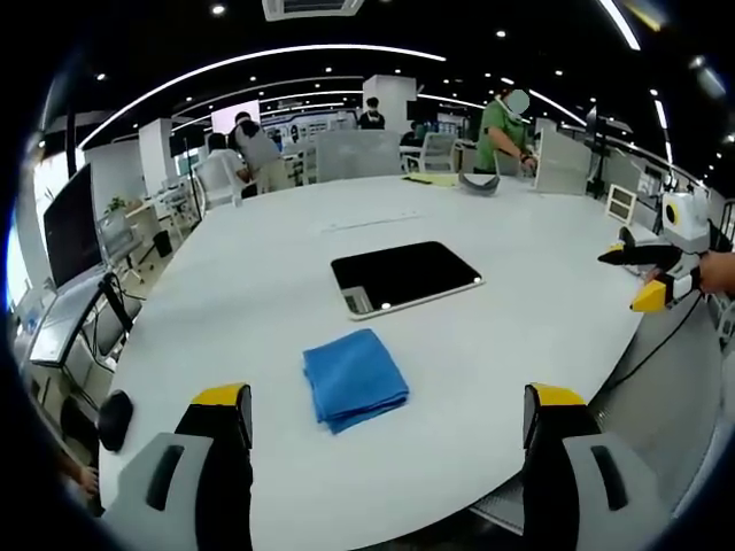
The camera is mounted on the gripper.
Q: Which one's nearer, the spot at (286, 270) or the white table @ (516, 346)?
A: The white table @ (516, 346).
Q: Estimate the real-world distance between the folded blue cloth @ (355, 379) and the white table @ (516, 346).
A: Approximately 20.6 centimetres.
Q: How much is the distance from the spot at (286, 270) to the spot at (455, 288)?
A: Approximately 30.6 centimetres.
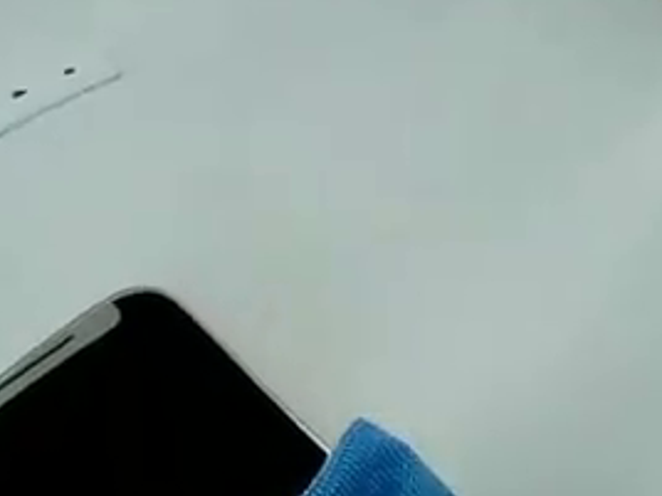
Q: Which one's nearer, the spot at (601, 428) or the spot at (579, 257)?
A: The spot at (601, 428).
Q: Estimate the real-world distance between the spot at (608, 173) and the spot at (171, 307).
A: Approximately 25.5 centimetres.
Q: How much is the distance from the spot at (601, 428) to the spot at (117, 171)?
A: Approximately 22.7 centimetres.
